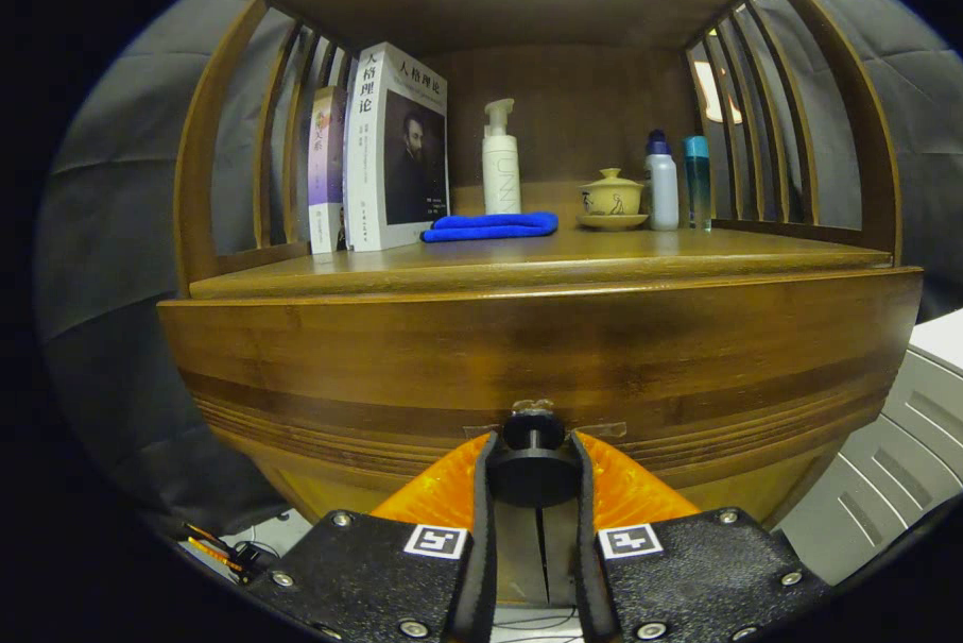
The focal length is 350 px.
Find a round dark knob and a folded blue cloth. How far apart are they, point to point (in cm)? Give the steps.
Round dark knob: pixel (533, 460), depth: about 11.7 cm
Folded blue cloth: pixel (489, 226), depth: about 35.2 cm
Offset in the image plane: about 15.8 cm
Depth offset = 35.2 - 11.7 = 23.5 cm
Total distance = sqrt(offset in the image plane^2 + depth offset^2) = sqrt(15.8^2 + 23.5^2) = 28.3 cm
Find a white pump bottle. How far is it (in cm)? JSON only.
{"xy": [500, 158], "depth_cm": 37.4}
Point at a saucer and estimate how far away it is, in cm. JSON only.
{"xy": [613, 223], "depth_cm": 37.1}
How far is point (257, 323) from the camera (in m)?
0.15
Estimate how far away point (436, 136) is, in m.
0.39
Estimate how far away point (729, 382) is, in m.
0.15
